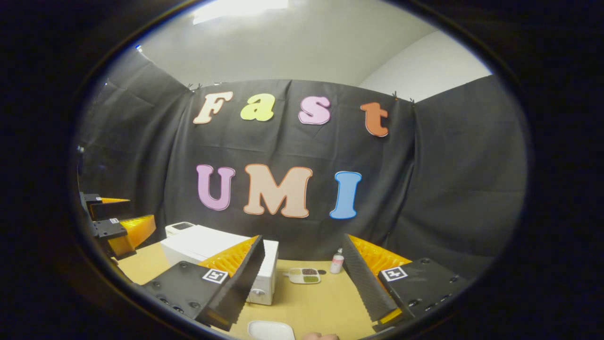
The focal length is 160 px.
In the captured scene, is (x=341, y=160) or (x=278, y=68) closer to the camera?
(x=341, y=160)

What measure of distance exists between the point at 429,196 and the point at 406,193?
18.1cm

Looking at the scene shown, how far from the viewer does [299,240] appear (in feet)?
2.55

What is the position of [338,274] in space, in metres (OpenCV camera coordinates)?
(0.189, 0.626, 0.641)

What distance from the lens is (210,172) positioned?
775 millimetres

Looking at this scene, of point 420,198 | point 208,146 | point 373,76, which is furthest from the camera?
point 373,76

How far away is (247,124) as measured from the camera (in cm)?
79.8

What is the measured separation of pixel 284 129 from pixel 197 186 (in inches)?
26.23

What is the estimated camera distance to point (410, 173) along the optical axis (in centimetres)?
78.9

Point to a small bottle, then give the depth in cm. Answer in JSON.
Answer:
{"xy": [337, 262], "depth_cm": 64.6}

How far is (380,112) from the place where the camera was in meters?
0.82

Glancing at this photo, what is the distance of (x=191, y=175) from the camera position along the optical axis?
0.77 metres

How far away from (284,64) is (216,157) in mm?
1590

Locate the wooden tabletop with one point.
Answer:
[321, 306]

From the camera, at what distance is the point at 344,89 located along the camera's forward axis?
832 millimetres

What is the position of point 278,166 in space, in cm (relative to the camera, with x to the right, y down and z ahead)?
(-13.4, -4.1, 78.2)

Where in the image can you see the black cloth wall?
(453, 189)

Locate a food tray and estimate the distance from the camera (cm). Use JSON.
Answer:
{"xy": [304, 276], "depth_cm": 59.7}

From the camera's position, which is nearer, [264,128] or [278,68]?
[264,128]

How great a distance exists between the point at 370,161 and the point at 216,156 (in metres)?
0.90

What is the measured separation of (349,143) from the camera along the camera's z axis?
80.5cm
